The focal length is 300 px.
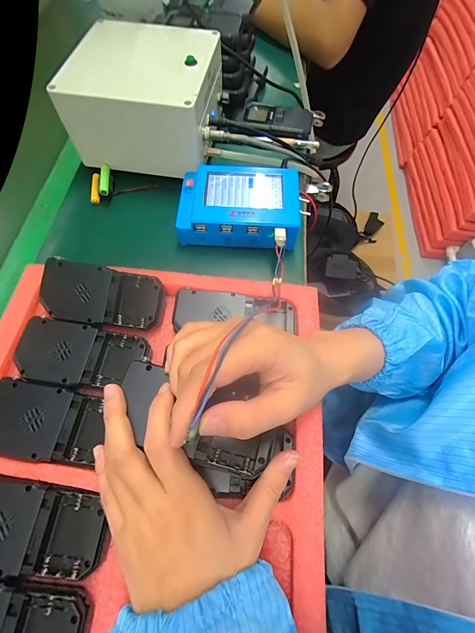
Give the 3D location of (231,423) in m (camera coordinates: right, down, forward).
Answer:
(-0.003, 0.059, 0.167)

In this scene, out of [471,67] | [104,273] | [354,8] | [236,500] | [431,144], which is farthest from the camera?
[431,144]

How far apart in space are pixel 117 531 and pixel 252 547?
9.0cm

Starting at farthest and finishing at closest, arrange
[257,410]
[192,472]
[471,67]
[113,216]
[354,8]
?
[471,67]
[354,8]
[113,216]
[192,472]
[257,410]

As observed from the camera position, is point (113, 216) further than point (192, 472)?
Yes

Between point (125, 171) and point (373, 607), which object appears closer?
point (373, 607)

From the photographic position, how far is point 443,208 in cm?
114.8

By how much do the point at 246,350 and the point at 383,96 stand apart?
860 millimetres

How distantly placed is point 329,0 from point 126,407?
2.180ft

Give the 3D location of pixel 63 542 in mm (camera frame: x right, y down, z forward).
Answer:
(-128, 166, 223)

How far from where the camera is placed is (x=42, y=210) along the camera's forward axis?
38.4 cm

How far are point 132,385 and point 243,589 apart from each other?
142mm

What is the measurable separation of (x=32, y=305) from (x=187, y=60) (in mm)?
316

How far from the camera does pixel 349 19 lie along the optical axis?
0.497 m

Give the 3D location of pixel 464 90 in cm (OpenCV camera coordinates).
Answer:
(84.3, -84.0, 113.1)

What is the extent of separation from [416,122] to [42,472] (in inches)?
68.58

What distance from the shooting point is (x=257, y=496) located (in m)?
0.198

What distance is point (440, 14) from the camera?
1311 mm

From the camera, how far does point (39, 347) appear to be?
27.6cm

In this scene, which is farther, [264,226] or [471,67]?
[471,67]

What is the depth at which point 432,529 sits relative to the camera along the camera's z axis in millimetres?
235

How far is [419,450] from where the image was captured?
0.241m

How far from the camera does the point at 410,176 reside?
136.7cm
